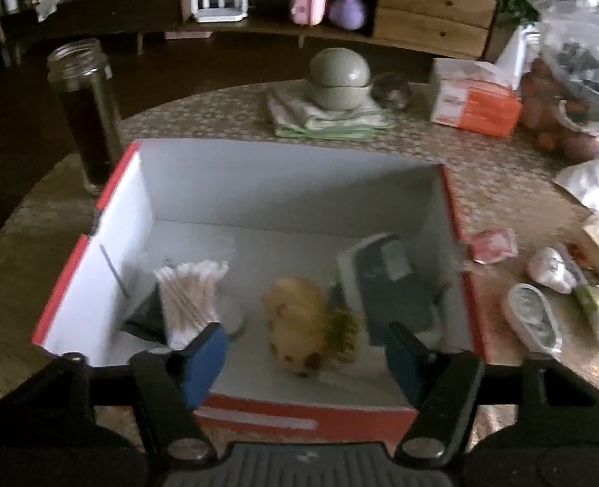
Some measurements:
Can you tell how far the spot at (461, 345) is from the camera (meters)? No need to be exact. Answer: Measured from the camera, the spot at (461, 345) is 0.24m away.
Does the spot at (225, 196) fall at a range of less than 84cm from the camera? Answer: Yes.
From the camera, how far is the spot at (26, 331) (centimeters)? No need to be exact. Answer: The depth of the spot at (26, 331) is 32cm.
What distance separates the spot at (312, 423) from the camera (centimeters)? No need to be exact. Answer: In camera coordinates, the spot at (312, 423) has a depth of 23cm.
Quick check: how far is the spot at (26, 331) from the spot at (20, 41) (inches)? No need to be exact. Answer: The distance of the spot at (26, 331) from the spot at (20, 41) is about 84in.
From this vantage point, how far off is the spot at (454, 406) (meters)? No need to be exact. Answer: The depth of the spot at (454, 406) is 0.07m.
